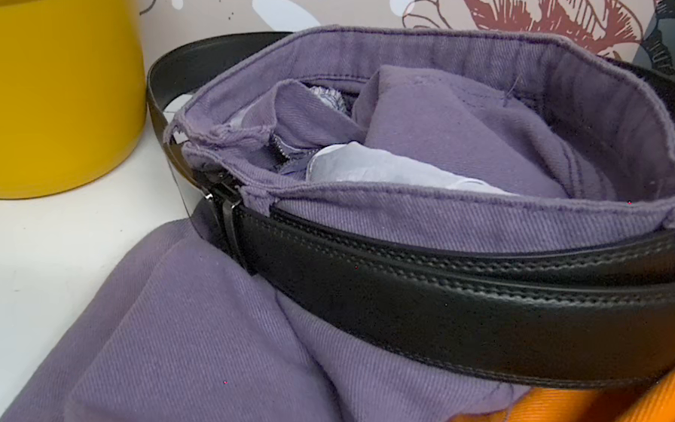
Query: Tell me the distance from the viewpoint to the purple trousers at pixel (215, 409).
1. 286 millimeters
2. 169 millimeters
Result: 2
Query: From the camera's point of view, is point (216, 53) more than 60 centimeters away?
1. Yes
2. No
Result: 2
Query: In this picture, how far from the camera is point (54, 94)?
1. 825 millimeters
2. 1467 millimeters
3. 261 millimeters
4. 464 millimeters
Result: 3
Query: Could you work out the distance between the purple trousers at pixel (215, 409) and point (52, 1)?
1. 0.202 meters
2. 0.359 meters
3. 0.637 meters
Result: 1
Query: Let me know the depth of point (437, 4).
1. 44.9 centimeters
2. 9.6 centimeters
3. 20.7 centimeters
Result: 1
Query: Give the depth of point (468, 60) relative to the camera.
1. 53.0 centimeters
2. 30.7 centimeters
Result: 2
